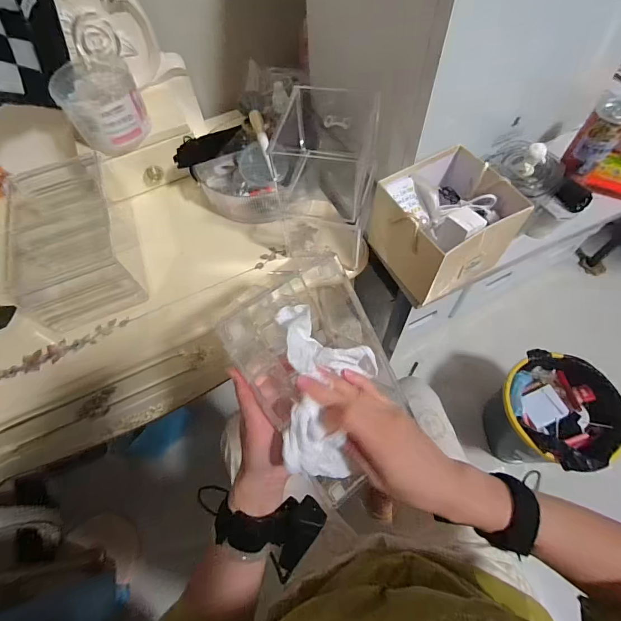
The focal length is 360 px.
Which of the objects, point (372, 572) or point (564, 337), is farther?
point (564, 337)

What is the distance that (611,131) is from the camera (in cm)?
47.5

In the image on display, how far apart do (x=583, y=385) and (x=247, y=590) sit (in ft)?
3.01

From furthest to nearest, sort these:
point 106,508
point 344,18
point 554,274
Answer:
point 554,274, point 106,508, point 344,18

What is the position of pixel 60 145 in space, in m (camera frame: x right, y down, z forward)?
(-0.442, -0.291, 0.627)

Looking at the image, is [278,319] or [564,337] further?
[564,337]

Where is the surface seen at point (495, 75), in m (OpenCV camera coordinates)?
(0.263, -0.333, 0.504)

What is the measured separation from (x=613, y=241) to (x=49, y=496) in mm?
1896

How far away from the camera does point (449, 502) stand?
11.73 inches

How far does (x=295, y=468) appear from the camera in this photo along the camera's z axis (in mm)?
295

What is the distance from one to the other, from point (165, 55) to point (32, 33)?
18.9cm

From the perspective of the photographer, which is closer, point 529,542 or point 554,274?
point 529,542

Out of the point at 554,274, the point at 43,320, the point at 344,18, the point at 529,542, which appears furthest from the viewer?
the point at 554,274

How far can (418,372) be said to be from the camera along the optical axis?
1192 mm

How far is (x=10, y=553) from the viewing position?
82.4cm

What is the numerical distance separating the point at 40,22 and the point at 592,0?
699 millimetres

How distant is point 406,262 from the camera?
1.548ft

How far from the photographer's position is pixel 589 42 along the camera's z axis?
1.482ft

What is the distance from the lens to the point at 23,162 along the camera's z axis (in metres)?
0.61

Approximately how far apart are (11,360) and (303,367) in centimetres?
46.8

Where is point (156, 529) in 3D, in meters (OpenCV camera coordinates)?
(-0.453, 0.643, 1.043)

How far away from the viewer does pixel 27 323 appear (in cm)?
53.4

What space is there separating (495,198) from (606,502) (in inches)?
79.50
